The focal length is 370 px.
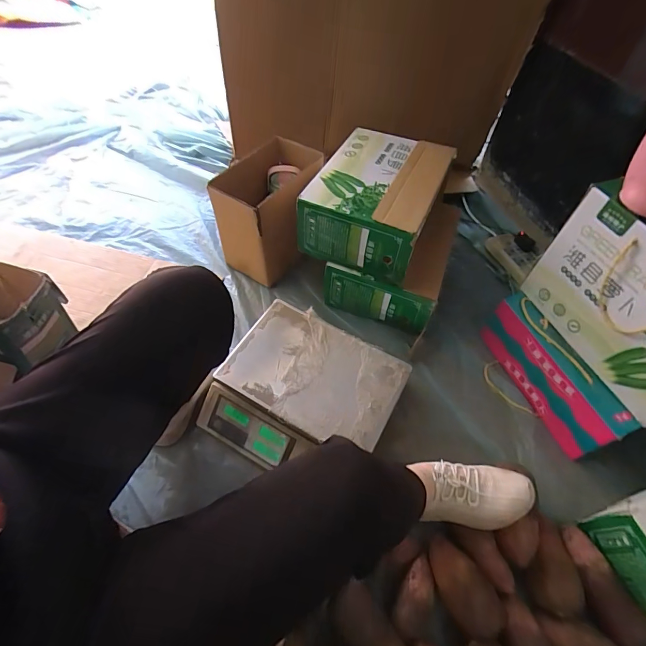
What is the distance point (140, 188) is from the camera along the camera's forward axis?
50.28 inches

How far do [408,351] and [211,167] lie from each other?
0.983m

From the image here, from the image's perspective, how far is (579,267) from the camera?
715 mm

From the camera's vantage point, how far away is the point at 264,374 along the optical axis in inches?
29.09

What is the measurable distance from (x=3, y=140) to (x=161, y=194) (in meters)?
0.679

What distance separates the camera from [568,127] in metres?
1.077

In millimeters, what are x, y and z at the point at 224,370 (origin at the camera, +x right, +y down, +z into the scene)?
(-194, 94, 738)

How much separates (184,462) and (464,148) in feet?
3.909

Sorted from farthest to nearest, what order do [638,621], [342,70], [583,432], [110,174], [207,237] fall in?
[110,174] → [207,237] → [342,70] → [583,432] → [638,621]

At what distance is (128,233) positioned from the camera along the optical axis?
1112 millimetres

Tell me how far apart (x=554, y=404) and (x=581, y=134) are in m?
0.812

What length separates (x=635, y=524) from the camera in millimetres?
590

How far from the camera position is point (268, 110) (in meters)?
1.317

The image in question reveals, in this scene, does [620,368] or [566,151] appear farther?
[566,151]

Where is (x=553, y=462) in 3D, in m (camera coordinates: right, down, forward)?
(0.462, 0.279, 0.750)

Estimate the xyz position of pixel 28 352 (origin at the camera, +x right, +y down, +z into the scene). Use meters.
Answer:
(-0.501, 0.051, 0.637)

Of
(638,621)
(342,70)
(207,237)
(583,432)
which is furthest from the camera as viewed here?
(207,237)

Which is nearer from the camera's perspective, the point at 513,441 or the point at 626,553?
the point at 626,553

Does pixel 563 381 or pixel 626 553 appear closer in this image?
pixel 626 553

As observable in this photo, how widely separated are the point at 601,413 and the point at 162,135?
158.7cm

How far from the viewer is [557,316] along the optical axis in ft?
2.573

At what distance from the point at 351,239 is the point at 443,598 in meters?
0.660

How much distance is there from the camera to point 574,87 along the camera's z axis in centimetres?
99.0
